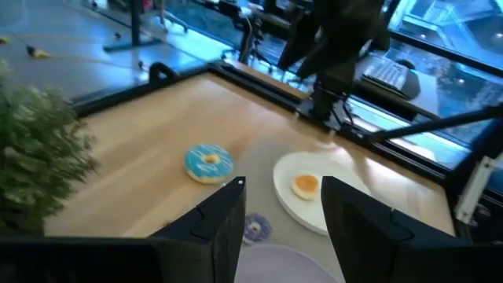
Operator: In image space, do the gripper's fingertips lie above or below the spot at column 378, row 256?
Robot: above
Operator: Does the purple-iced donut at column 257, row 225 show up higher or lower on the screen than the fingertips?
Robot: lower
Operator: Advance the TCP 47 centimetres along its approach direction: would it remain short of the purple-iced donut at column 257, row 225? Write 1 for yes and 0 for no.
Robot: 0
